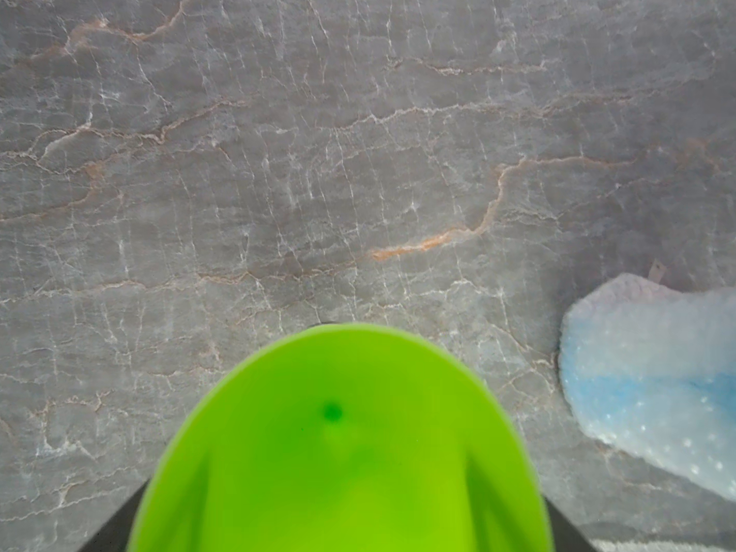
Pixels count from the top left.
What's the length of the vector from the point at (466, 208) to the point at (593, 183), in centimeters?
Close to 9.0cm.
Depth estimate for the point at (46, 260), please. Give it in centimeters.
It's 19.7cm away.
More than 30cm between the camera and the point at (219, 35)?
No.
Distance of the point at (449, 333) from the lens, in centimeters?
Maybe 23.6cm.
What is the depth value of the point at (553, 331), in centimeters?
Depth: 24.7cm.
